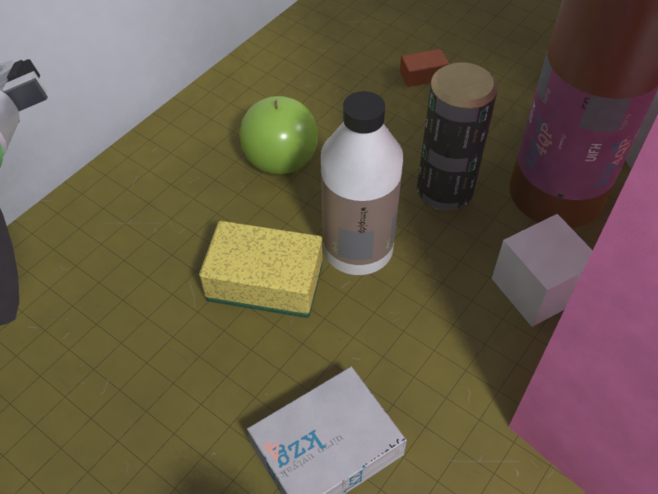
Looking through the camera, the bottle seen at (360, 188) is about 54.4 centimetres away.
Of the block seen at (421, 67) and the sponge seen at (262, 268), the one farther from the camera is the block.
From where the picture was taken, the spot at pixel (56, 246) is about 65.6 centimetres away.
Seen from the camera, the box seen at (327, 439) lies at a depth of 51.6 centimetres.
